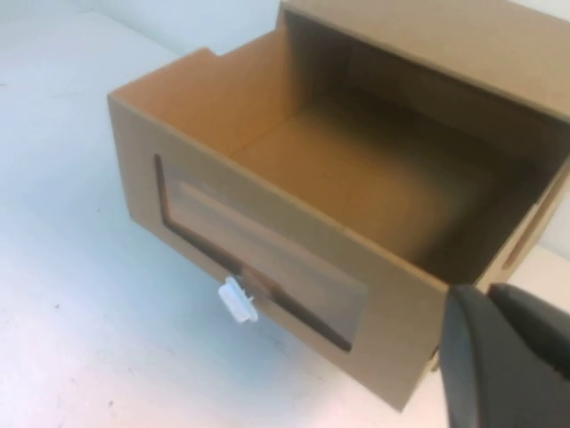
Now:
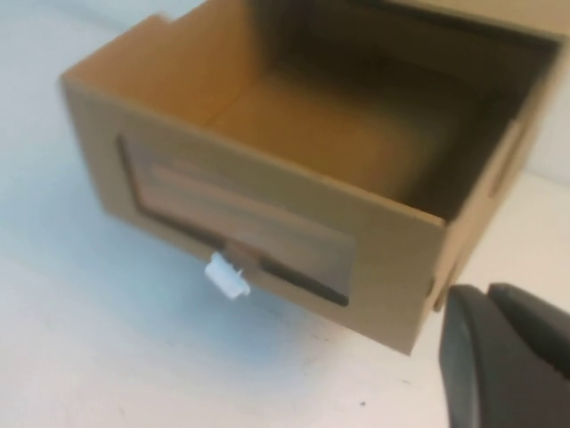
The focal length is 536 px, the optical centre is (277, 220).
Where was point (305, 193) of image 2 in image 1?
[329, 238]
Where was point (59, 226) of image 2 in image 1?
[81, 222]
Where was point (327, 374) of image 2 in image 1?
[316, 413]
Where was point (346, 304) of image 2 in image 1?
[348, 350]
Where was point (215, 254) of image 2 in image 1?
[229, 277]
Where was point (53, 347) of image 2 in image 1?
[57, 339]
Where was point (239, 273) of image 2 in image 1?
[250, 299]
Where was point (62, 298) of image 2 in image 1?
[74, 292]
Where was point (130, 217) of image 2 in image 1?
[154, 228]
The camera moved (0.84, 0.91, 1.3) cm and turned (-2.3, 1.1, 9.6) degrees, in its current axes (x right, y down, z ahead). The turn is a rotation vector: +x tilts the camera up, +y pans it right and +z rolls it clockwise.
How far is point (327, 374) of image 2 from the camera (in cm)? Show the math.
In image 1: (316, 413)
Lens distortion: small
Corrected for the turn = (316, 413) rotated by (2.3, -1.1, -9.6) degrees = (335, 381)
Disparity in x = 335 - 327 = 8 px, too small to triangulate
Estimated depth ≈ 47.5 cm
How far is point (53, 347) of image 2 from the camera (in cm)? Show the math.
In image 1: (57, 339)
Lens distortion: small
Corrected for the turn = (57, 339) rotated by (2.3, -1.1, -9.6) degrees = (68, 353)
Disparity in x = 68 - 53 = 15 px
Pixels from centre = 68 - 277 = -209 px
Depth = (focal length × move right - pixels from centre × move ahead) / disparity = (536 × 0.84 - (-209) × 1.3) / 15 = (450.24 - (-271.7)) / 15 = 721.94 / 15 = 48.1 cm
